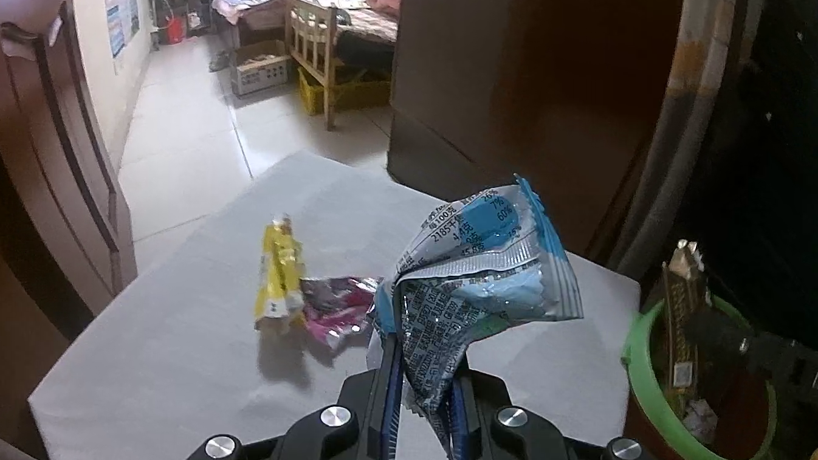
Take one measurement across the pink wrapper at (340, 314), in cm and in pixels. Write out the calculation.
True span ≈ 6.8 cm
Edge pixels: (339, 277), (342, 350)
Apparent span = √((342 - 339)² + (350 - 277)²) = 73 px
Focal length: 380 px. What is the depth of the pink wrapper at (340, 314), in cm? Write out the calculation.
Depth = focal length × true span / apparent span = 380 × 6.8 / 73 = 35.4 cm
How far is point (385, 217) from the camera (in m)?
0.463
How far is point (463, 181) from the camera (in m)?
0.976
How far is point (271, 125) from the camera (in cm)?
151.7
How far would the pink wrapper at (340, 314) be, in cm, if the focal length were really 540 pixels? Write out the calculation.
Depth = focal length × true span / apparent span = 540 × 6.8 / 73 = 50.3 cm
